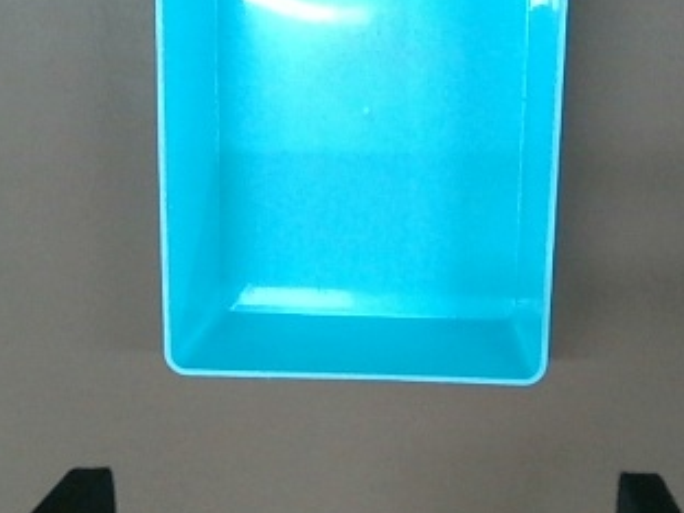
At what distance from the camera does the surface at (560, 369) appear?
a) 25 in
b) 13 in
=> a
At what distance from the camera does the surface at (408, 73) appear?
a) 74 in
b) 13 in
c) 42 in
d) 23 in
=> d
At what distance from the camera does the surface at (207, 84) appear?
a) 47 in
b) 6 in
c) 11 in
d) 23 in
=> d
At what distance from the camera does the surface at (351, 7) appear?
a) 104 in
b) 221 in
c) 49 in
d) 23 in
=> d
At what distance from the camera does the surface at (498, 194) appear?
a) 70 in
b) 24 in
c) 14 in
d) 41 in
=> b
